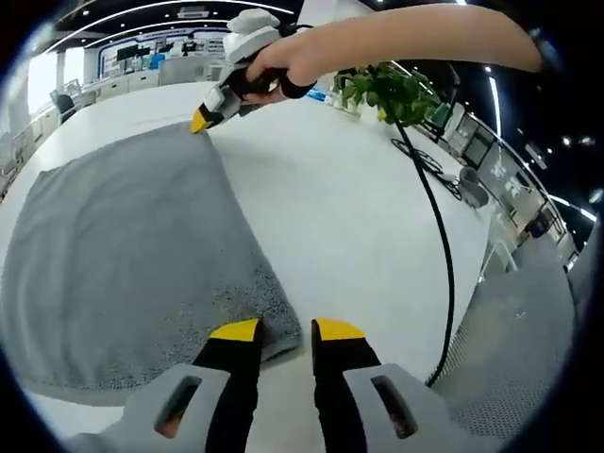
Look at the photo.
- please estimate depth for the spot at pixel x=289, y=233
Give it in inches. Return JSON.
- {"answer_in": 7.3}
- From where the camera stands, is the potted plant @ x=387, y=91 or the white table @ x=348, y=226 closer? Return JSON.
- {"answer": "white table"}
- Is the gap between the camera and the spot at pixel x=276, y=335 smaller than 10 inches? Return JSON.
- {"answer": true}
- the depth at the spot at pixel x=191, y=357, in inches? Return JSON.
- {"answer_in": 3.7}
